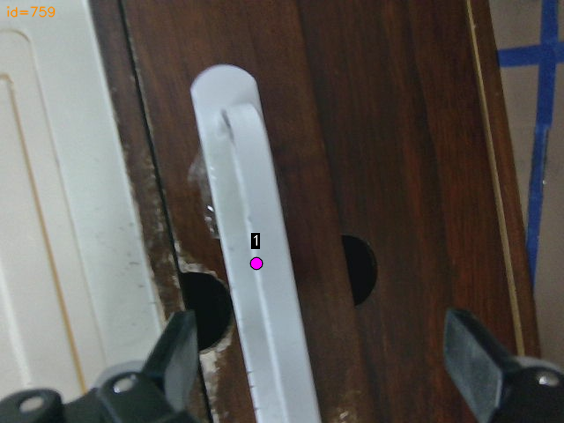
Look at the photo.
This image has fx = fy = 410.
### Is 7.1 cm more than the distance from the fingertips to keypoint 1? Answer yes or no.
yes

